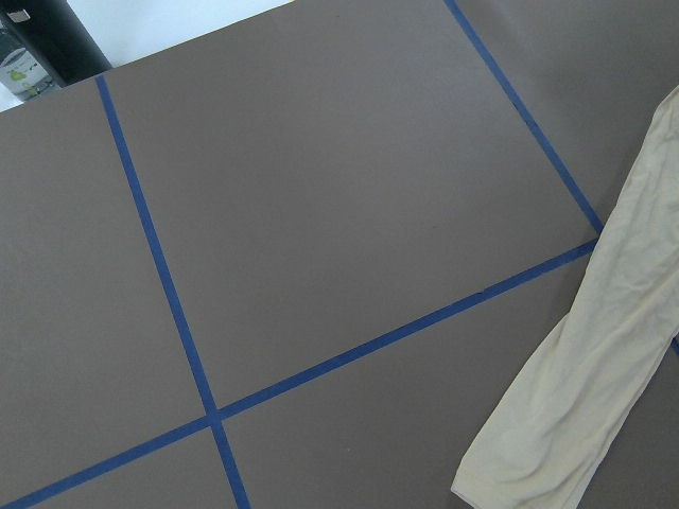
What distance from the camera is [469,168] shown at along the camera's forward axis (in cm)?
50.0

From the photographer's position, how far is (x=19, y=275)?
482 mm

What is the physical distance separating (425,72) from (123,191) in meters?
0.344

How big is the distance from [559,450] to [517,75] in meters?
0.377

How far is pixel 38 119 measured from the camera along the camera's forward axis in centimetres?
53.7

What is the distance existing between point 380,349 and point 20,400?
12.95 inches

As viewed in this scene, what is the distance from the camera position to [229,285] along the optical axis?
47.1 centimetres

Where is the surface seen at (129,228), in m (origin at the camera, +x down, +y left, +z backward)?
(-0.029, 0.210, -0.493)

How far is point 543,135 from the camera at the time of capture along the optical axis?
50.8 cm

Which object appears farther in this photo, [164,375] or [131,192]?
[131,192]

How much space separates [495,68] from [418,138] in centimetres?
12.2

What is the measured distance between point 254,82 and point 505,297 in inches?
13.70

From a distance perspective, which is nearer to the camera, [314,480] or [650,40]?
[314,480]

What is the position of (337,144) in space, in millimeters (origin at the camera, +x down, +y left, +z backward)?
(-117, 2, -514)

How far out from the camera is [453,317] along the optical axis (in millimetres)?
454

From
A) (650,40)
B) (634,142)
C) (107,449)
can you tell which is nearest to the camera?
(107,449)

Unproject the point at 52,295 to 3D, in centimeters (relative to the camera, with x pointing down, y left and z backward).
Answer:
(3.6, 27.7, -47.5)

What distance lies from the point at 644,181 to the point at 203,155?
0.442m

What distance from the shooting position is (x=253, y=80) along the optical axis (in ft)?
1.779

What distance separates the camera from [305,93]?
1.754ft

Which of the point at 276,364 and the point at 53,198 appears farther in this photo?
the point at 53,198

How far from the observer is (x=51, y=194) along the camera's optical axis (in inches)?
20.01

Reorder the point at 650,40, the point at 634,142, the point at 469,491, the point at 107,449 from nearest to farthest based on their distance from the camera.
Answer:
the point at 469,491 → the point at 107,449 → the point at 634,142 → the point at 650,40
